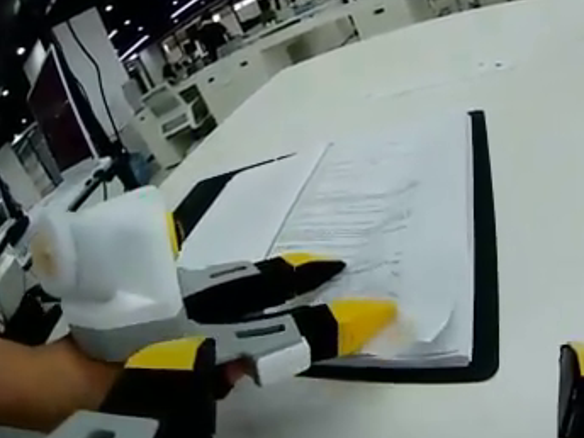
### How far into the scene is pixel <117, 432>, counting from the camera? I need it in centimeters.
9.2

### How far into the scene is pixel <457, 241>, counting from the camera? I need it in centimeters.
22.6

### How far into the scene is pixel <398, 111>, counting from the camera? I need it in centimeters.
46.6

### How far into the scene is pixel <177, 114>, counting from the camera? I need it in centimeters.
321.5

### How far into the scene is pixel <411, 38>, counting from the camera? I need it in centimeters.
80.1

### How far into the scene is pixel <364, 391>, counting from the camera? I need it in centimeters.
19.3

